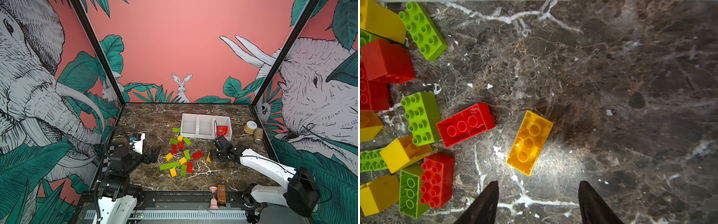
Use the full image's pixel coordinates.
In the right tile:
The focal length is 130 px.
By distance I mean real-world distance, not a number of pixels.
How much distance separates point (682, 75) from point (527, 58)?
16.3 centimetres

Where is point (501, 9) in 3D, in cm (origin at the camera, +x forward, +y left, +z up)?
(15.0, 4.4, 12.0)

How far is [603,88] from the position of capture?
0.14m

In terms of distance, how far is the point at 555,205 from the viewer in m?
0.17

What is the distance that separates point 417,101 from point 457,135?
2.60 inches

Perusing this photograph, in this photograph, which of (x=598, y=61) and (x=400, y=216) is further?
(x=400, y=216)

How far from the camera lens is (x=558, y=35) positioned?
5.62 inches

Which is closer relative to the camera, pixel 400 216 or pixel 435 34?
pixel 435 34

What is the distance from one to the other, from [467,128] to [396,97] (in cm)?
14.1

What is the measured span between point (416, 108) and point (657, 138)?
0.29 m

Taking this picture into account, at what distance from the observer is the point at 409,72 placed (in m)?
0.17

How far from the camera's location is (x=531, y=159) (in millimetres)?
141

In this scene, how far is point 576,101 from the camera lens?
0.15m

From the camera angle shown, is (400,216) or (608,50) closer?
(608,50)

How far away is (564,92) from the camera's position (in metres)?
0.15

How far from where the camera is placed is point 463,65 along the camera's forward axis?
0.17 m

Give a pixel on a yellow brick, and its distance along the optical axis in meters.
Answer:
(529, 142), 0.139 meters

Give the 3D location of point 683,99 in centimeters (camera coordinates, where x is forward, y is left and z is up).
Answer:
(12.9, -15.1, 1.6)
